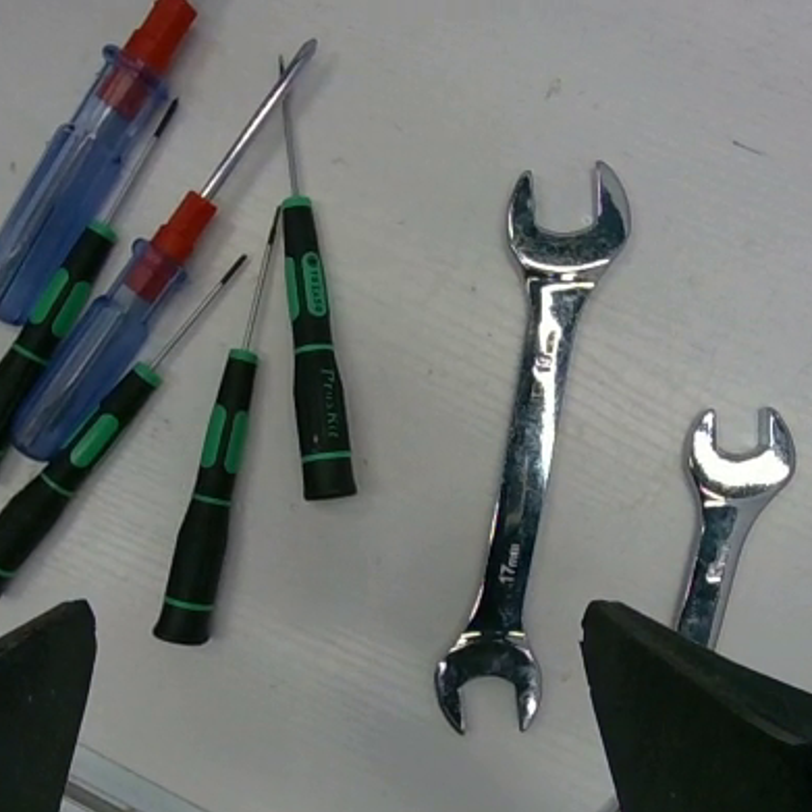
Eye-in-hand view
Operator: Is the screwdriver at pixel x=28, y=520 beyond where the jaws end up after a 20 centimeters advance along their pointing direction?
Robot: No.
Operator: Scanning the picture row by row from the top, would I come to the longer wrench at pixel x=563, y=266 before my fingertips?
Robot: Yes.
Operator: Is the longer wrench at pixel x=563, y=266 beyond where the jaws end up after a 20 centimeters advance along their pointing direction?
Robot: No.
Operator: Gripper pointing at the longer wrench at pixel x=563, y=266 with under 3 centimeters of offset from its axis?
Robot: No.
